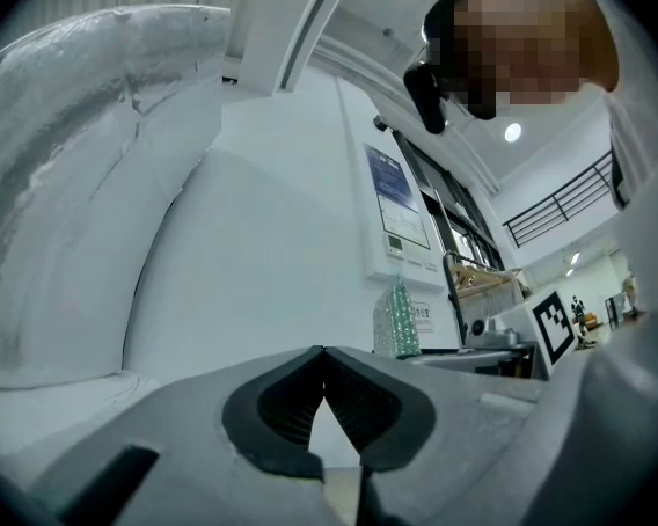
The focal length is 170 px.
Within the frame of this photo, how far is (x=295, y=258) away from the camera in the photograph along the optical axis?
469 millimetres

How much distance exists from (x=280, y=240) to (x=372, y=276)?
308 millimetres

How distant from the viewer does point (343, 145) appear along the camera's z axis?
0.880m

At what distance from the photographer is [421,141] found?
10.009 ft

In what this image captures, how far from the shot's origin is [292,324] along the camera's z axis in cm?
39.4

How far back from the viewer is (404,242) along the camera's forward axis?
0.677 m

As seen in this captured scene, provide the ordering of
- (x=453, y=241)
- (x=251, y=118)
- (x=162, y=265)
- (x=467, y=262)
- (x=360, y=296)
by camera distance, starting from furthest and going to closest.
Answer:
(x=453, y=241)
(x=467, y=262)
(x=251, y=118)
(x=360, y=296)
(x=162, y=265)

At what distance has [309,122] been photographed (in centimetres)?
84.3

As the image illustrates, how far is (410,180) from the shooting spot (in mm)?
1026

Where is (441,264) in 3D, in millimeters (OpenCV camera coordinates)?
(559, 9, 787)

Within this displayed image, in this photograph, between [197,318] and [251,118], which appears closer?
[197,318]

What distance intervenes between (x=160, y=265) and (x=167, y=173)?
200mm

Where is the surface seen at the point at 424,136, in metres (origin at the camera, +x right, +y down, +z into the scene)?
(2.006, -2.627, 2.927)

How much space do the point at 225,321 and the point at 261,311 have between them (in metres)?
0.081

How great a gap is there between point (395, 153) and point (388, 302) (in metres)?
1.398

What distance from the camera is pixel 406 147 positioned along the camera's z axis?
2.654 metres

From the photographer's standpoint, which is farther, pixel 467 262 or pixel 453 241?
pixel 453 241

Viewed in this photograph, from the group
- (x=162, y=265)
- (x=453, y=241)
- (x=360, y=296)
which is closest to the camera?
(x=162, y=265)

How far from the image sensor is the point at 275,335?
14.36 inches

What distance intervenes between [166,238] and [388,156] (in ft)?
4.051

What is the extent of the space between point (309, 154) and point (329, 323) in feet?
2.269

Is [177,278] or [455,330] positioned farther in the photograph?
[455,330]

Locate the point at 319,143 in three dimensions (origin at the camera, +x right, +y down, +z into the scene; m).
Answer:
(-0.045, -0.602, 0.776)
